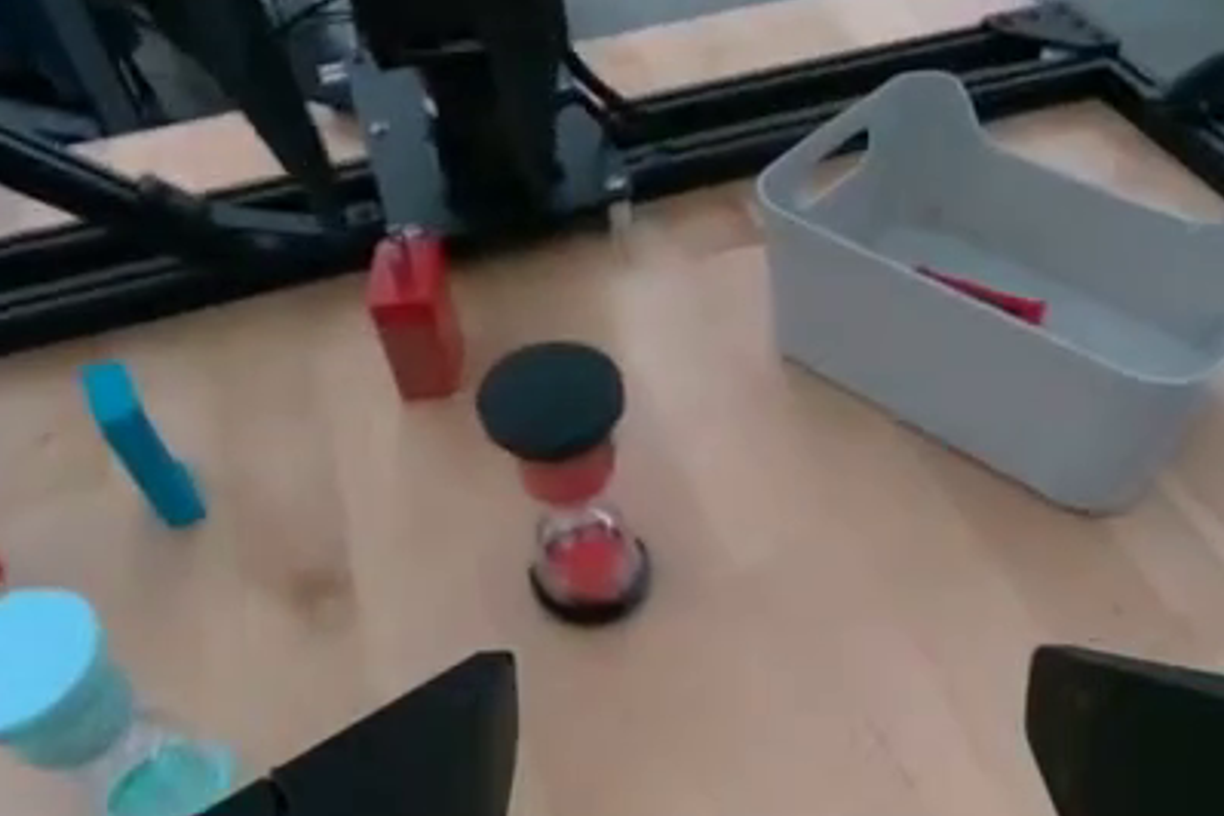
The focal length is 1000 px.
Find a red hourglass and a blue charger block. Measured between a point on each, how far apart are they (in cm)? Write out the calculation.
Red hourglass: pixel (550, 391), depth: about 31.1 cm
Blue charger block: pixel (127, 427), depth: about 37.0 cm
Gap across the image: about 16.6 cm
Depth gap = 37.0 - 31.1 = 5.9 cm
Total distance = sqrt(gap across the image^2 + depth gap^2) = sqrt(16.6^2 + 5.9^2) = 17.6 cm
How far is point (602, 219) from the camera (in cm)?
53.4
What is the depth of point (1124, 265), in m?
0.459
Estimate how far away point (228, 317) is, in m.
0.497
